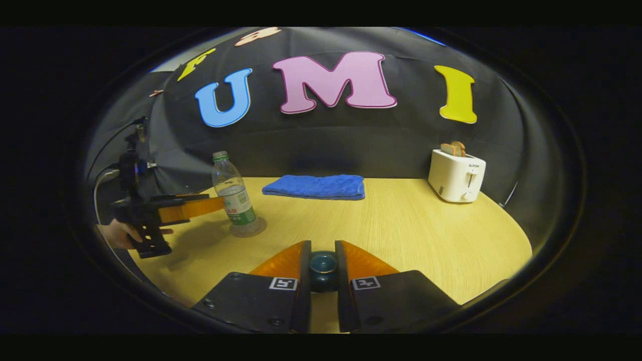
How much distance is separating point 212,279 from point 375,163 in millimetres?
643

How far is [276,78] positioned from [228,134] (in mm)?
353

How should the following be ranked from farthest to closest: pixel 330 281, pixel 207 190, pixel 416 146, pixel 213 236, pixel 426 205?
pixel 207 190 → pixel 416 146 → pixel 426 205 → pixel 213 236 → pixel 330 281

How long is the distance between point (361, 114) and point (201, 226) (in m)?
0.65

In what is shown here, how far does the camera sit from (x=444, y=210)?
35.2cm

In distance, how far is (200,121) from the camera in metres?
0.58

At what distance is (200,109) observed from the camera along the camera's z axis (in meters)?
0.53

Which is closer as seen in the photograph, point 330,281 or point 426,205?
point 330,281

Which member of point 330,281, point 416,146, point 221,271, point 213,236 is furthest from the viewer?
point 416,146

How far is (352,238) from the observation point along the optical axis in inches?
12.39

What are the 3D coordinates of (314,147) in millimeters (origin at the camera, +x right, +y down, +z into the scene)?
(-28, -163, 595)

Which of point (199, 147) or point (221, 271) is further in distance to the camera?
point (199, 147)

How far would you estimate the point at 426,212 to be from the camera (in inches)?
14.32

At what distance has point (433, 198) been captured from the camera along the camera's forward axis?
1.394 feet

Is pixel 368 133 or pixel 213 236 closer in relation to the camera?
pixel 213 236

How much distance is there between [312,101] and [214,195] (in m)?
0.60

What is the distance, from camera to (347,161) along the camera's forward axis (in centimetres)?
61.0

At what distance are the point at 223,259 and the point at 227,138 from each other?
606mm

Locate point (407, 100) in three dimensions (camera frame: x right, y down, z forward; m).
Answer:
(0.282, -0.320, 0.409)

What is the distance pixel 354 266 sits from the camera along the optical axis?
0.09 metres

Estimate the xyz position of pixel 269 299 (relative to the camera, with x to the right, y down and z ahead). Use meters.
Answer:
(-0.025, 0.060, 0.053)

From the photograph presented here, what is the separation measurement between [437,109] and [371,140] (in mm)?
293

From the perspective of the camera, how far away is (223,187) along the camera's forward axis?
0.28 m
